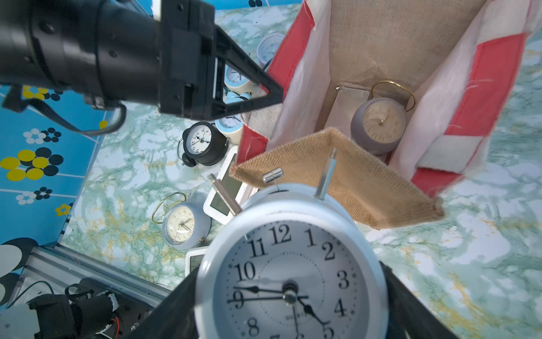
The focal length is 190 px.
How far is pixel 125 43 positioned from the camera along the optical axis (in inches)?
4.68

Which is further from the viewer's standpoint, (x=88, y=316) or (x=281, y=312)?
(x=88, y=316)

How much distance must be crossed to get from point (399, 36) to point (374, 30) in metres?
0.031

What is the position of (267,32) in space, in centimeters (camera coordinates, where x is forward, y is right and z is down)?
(51.4, -3.4, -33.8)

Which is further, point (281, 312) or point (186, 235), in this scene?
point (186, 235)

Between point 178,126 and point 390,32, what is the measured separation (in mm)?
480

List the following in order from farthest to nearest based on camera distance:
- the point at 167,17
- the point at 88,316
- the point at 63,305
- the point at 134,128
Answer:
the point at 134,128 → the point at 88,316 → the point at 63,305 → the point at 167,17

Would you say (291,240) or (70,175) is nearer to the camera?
(291,240)

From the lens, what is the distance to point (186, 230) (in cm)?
37.0

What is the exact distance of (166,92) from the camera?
0.124m

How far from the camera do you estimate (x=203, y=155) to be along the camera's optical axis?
0.401m

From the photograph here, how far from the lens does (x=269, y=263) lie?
0.288 ft

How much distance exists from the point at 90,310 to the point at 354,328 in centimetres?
50.7

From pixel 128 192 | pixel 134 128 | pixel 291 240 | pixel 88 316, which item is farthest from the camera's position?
pixel 134 128

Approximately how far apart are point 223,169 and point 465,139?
1.166 feet

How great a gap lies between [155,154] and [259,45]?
0.365 meters

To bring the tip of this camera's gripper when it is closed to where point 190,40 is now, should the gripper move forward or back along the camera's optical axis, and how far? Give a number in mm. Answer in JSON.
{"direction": "forward", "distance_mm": 29}

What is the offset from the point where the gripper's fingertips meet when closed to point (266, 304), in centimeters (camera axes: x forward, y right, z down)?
(-0.8, -0.7, 0.9)

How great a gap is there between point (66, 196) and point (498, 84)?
822 millimetres

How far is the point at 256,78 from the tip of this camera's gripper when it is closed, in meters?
0.147

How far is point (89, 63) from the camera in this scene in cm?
11.7

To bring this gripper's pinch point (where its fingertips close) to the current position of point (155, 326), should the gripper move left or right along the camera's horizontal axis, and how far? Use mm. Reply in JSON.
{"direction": "left", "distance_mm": 40}

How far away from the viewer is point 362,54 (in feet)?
0.967

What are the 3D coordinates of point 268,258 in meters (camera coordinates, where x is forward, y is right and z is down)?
(0.088, -0.005, 0.040)

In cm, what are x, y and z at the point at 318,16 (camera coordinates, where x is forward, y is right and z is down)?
(22.0, 4.4, -16.2)

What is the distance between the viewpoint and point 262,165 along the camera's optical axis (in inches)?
6.11

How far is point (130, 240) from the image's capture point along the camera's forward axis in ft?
1.421
